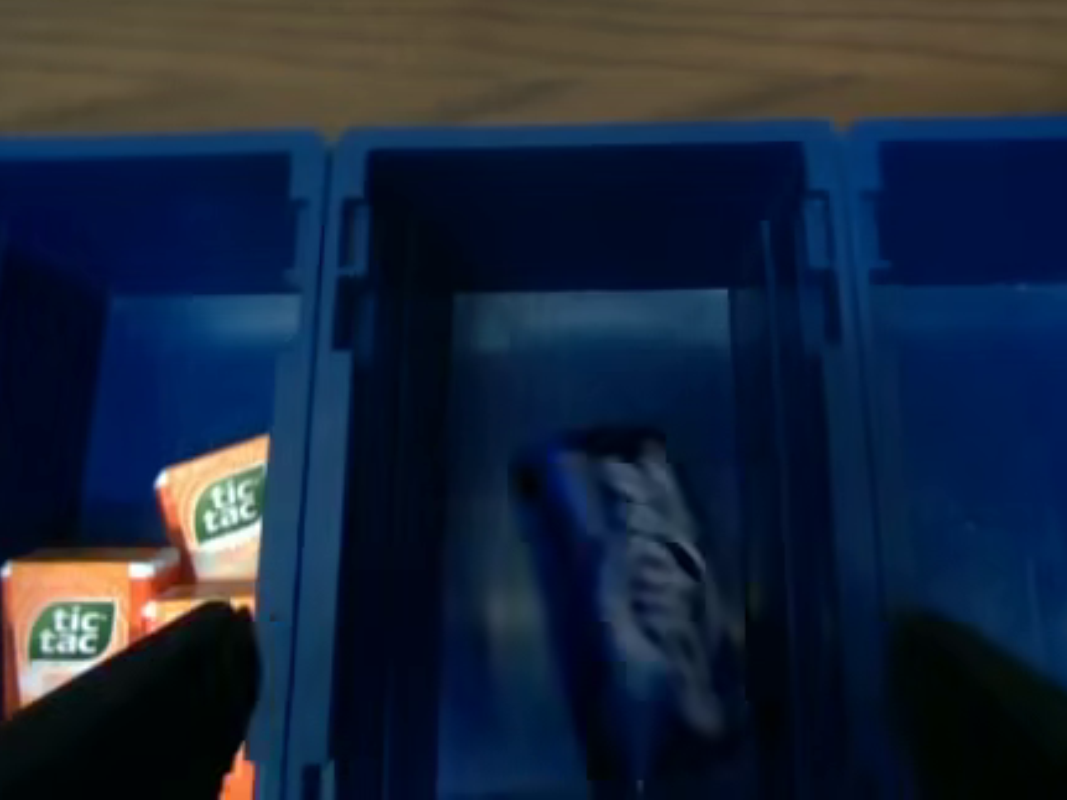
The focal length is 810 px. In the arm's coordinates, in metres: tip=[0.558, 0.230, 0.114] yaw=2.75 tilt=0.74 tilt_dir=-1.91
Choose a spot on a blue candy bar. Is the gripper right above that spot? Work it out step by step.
Blue candy bar: at (635, 578)
Spot straight below the gripper: (598, 592)
Error right in the image: about 0.007 m
Error up in the image: about 0.003 m
Image right, in the arm's axes = (cos(yaw), sin(yaw)) = (cos(2.75), sin(2.75)) = (-0.924, 0.382)
Image up, in the arm's axes = (-sin(yaw), cos(yaw)) = (-0.382, -0.924)
Move = error right * image right + error up * image up = 0.007 * (-0.924, 0.382) + 0.003 * (-0.382, -0.924) = (-0.008, 0.000) m
Goal = tip + move = (0.558, 0.230) + (-0.008, 0.000) = (0.550, 0.230) m
Length of the move = sqrt((-0.008)^2 + 0.000^2) = 0.008 m
Lined up (within 0.02 m)? 0.008 < 0.02, so yes
